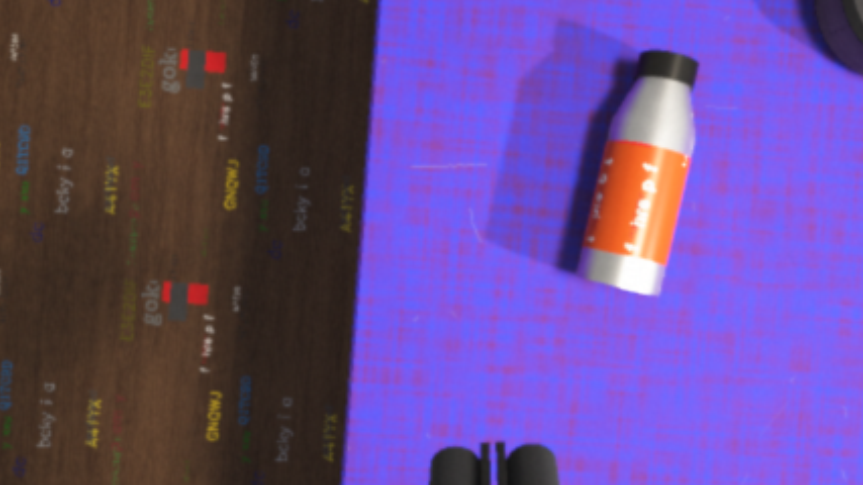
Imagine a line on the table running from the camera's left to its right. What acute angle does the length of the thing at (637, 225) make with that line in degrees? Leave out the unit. 77
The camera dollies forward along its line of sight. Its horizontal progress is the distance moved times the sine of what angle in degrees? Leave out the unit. 1
